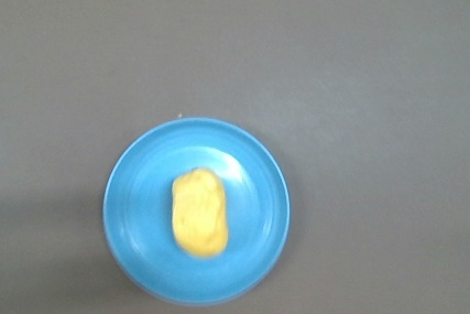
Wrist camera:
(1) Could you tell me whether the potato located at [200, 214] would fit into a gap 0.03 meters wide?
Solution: no
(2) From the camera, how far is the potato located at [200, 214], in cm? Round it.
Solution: around 43 centimeters
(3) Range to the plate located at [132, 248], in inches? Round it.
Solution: around 18 inches
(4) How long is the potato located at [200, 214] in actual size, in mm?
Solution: around 93 millimeters
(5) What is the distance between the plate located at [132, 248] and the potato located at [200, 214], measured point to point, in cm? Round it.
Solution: around 9 centimeters
